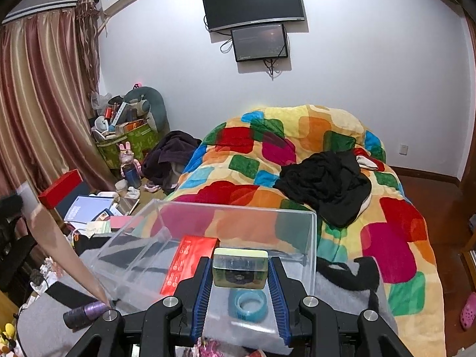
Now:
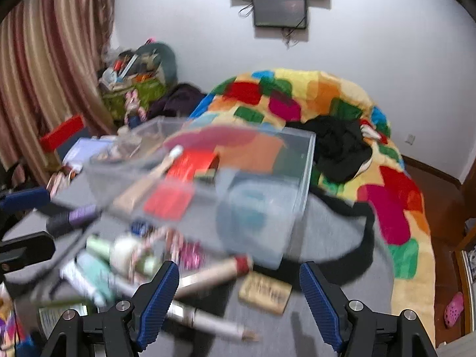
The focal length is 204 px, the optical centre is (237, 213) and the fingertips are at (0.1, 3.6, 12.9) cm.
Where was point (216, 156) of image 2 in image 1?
[217, 240]
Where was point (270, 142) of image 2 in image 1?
[271, 221]
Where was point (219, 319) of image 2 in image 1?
out of view
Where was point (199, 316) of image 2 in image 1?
out of view
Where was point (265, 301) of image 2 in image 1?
out of view
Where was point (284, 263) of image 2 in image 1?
[294, 349]
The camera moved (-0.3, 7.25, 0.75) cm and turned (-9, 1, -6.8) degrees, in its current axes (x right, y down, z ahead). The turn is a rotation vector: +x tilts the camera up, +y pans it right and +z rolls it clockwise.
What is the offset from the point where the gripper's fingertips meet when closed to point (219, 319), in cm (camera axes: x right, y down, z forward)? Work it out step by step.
In image 1: out of view, so can't triangulate
Depth ≈ 14.0 cm
Right of the camera ≈ -1.3 cm
Down from the camera ≈ 8.1 cm
Offset = (right, down, depth) − fingertips = (-1.3, 8.1, 14.0) − (0.1, 3.6, 12.9) = (-1.4, 4.5, 1.1) cm
If I closed now, would that point be between the fingertips? no
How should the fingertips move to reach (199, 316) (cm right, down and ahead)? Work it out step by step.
In image 1: out of view, so can't triangulate
Depth ≈ 13.7 cm
Right of the camera ≈ -2.8 cm
Down from the camera ≈ 7.7 cm
Offset = (right, down, depth) − fingertips = (-2.8, 7.7, 13.7) − (0.1, 3.6, 12.9) = (-2.9, 4.1, 0.8) cm
If I closed now, would that point be between the fingertips? no
